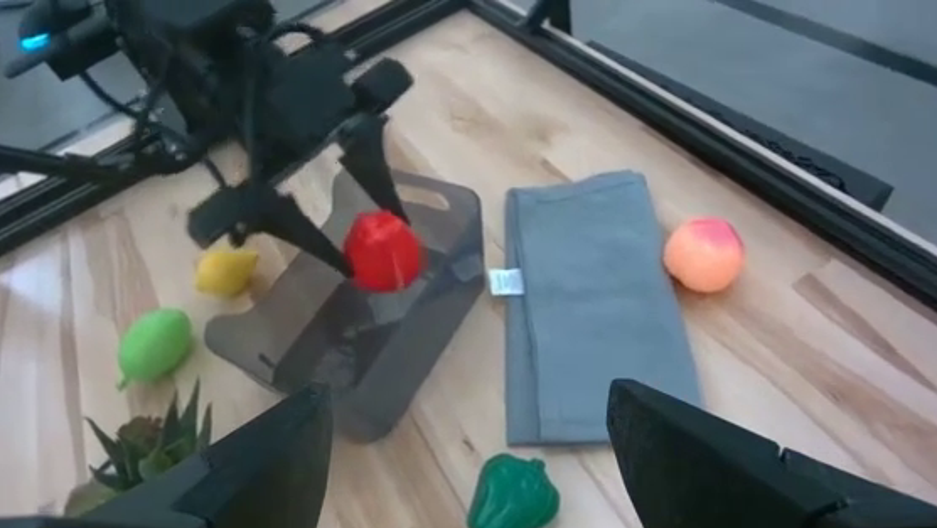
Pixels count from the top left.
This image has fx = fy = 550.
### Is the grey-blue cloth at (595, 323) on the left or right of the gripper as seen in the photo? Return JSON.
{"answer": "right"}

### is the gripper right of the peach-coloured toy fruit at (705, 245)
Return JSON.
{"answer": false}

### How much reach is still needed along the approach axis to get level with the grey-blue cloth? Answer in centimeters. Round it. Return JSON.
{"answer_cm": 27}

### Forward gap along the gripper's axis between gripper tips and the peach-coloured toy fruit at (705, 245)? Answer in centimeters. Round it. Return JSON.
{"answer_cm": 27}

